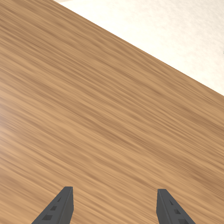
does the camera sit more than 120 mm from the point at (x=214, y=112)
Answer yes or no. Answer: yes
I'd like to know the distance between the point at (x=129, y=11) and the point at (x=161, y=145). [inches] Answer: ~75.3 in
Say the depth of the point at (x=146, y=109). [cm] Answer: ~24.8 cm
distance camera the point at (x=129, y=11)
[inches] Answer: ~73.1 in
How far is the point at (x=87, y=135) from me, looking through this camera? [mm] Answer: ~207 mm
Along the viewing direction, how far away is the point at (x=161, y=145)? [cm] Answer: ~22.9 cm
